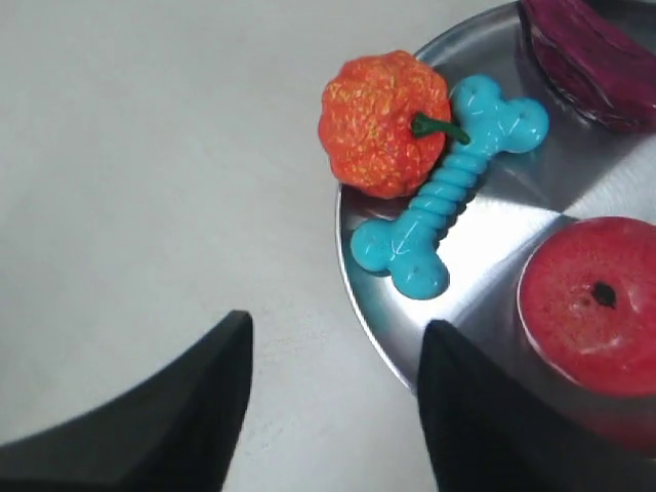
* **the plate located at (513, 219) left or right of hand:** right
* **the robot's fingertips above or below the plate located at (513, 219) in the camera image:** below
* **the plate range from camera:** 28.6cm
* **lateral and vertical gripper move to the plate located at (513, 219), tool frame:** right: 10.5cm and down: 2.3cm
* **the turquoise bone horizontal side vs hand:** right
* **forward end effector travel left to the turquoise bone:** 15.9cm
